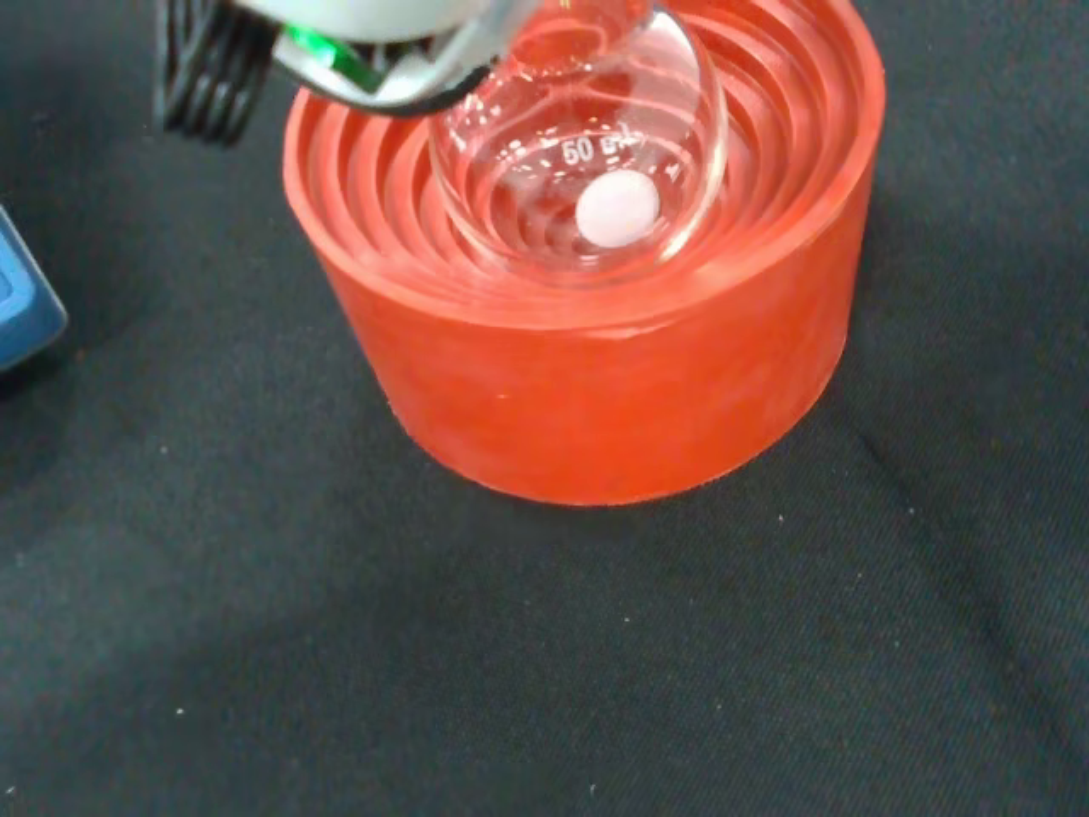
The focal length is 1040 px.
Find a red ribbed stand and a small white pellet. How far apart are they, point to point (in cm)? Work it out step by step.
Red ribbed stand: at (586, 351), depth ≈ 14.4 cm
Small white pellet: at (615, 206), depth ≈ 15.6 cm
Difference across the image ≈ 2.3 cm
Depth difference = 15.6 − 14.4 = 1.2 cm
Distance = √(difference across the image² + depth difference²) = √(2.3² + 1.2²) = 2.6 cm
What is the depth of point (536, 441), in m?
0.165
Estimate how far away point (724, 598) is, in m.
0.167
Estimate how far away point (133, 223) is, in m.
0.238
